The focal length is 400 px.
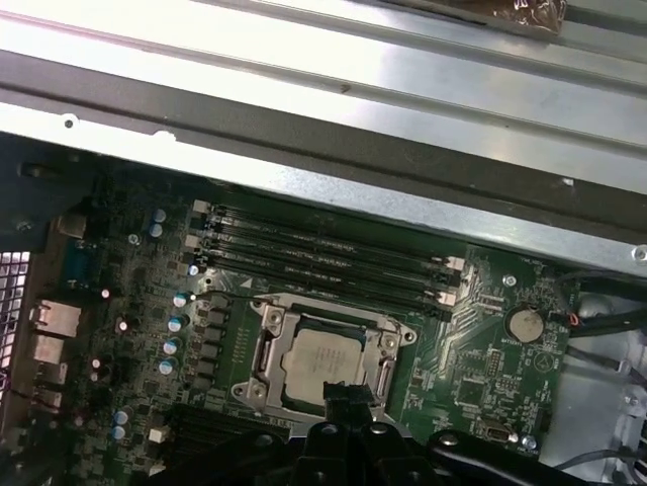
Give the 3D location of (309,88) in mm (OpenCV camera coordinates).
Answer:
(-9, -108, 270)

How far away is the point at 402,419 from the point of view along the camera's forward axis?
9.85 inches

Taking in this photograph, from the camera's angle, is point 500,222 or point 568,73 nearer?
point 500,222

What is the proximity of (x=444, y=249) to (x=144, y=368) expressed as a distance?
0.202m

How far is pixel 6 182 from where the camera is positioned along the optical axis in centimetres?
15.2

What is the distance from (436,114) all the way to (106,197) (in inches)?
8.68

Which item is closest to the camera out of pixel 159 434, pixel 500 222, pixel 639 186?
pixel 500 222

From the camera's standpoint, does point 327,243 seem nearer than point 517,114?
Yes

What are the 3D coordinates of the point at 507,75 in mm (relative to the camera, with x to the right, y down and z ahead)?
(124, -116, 267)

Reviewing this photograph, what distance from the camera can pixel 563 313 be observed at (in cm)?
24.7

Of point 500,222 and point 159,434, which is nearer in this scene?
point 500,222

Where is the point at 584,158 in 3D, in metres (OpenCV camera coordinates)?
(0.176, -0.060, 0.266)

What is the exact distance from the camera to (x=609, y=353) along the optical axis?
264mm

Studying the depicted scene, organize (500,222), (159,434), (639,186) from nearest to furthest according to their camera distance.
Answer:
1. (500,222)
2. (159,434)
3. (639,186)

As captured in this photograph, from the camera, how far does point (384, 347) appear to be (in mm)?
242

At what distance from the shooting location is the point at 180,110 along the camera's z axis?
94 mm

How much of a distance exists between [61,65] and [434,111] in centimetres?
22.7

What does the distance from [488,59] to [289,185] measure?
238 millimetres

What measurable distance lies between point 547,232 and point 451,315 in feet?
0.529

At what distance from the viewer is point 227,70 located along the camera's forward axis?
0.270 m

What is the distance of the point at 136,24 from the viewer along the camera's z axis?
268mm

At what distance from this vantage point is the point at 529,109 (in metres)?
0.267

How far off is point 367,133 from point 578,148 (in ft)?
0.786
